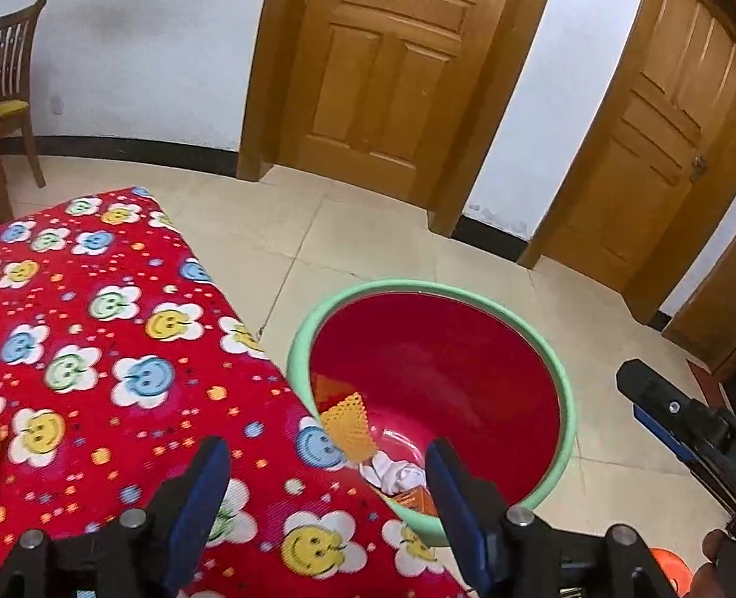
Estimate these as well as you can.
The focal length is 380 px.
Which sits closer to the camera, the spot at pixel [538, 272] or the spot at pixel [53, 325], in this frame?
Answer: spot at pixel [53, 325]
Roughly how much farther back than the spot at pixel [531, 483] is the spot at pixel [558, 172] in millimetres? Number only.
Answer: 1124
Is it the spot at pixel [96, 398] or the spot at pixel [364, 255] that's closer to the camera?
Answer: spot at pixel [96, 398]
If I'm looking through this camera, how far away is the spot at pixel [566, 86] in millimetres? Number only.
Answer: 1152
